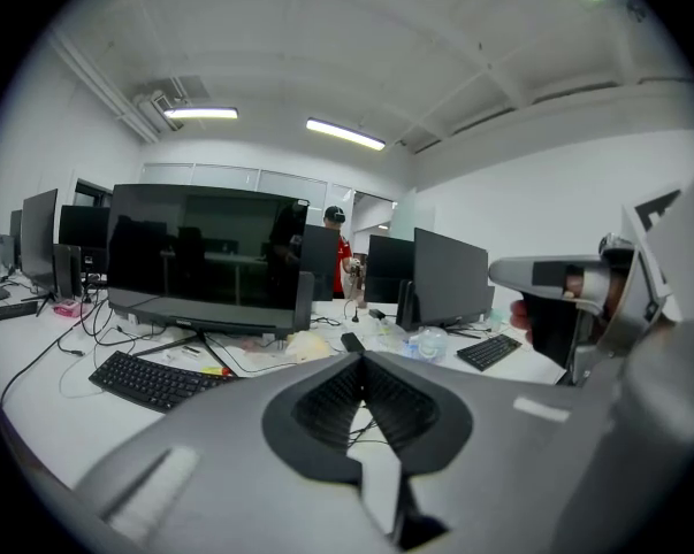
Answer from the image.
Q: distance between the point at 356,208 and the point at 236,348? (in metres) Just the number.
3.28
Give the depth of the point at 259,122 relative to the camera. (in metres) Just the number.
2.19
Range to the point at 432,197? (in metres) Just the number.
2.68
nearer the camera? the point at 395,192 or the point at 236,348
point at 236,348
